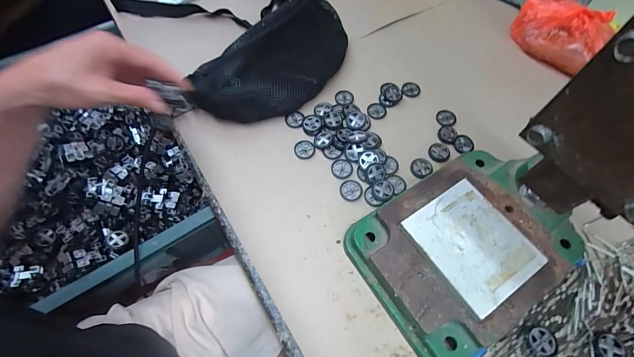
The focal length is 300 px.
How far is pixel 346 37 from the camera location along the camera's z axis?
50.3cm

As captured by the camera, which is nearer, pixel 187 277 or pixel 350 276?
pixel 350 276

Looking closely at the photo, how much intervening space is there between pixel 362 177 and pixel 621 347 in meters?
0.301

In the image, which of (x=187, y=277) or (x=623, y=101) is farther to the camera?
(x=187, y=277)

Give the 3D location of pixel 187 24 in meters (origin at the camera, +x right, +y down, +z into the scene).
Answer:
(-0.228, -0.272, 0.537)

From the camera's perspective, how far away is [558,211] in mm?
190

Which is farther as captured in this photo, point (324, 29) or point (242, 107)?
point (324, 29)

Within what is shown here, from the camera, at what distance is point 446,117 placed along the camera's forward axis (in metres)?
0.434

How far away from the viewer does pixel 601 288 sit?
12.68 inches

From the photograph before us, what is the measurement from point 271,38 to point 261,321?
0.406 metres

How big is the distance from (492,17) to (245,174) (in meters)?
0.507

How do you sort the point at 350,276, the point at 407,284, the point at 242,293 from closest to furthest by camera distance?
the point at 407,284 → the point at 350,276 → the point at 242,293

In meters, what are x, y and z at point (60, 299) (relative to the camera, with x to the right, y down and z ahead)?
(-0.319, 0.151, 0.379)

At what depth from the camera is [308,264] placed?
1.101ft

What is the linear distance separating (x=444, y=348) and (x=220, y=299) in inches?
11.69

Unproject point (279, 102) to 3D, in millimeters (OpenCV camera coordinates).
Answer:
(-51, -104, 417)

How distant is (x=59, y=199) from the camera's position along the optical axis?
0.440 m

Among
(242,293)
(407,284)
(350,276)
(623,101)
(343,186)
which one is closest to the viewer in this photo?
(623,101)

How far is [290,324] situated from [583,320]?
294mm

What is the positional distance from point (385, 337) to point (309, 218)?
0.147 metres

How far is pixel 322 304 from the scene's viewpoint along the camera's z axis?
31.6 centimetres

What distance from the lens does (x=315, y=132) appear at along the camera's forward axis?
0.416 metres

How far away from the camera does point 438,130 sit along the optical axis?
0.421 metres
